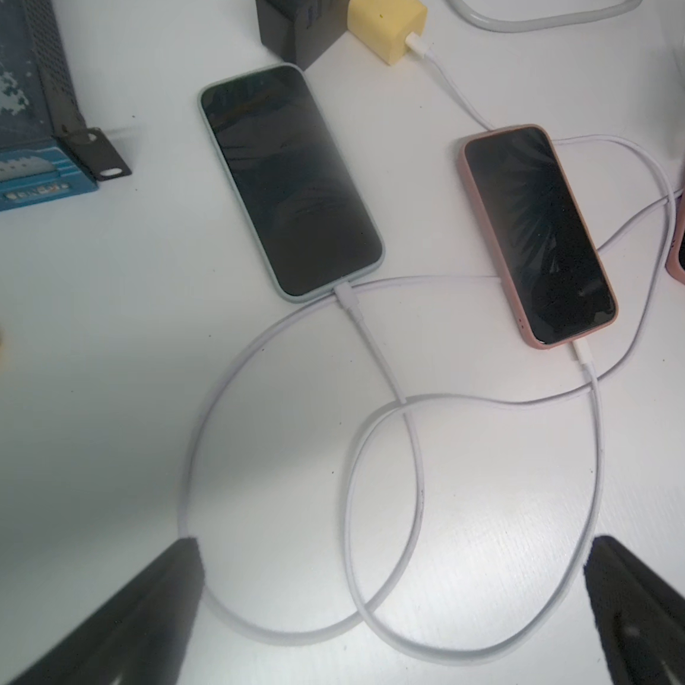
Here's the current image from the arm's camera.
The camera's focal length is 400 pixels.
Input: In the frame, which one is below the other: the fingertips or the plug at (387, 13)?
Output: The fingertips appear below the plug at (387, 13) in the frame.
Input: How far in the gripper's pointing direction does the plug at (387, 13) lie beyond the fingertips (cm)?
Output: Looks like 28.0 centimeters.
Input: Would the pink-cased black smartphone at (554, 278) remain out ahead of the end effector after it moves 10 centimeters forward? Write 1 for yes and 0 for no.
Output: 1
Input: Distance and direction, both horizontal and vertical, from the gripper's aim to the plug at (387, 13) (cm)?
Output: 0.3 centimeters to the left and 14.5 centimeters up in the tool frame.
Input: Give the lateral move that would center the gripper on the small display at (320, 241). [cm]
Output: About 4.5 centimeters to the left, I think.
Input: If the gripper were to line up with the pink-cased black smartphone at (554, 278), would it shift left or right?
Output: Right!
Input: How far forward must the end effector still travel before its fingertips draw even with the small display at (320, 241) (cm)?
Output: Looks like 18.5 centimeters.
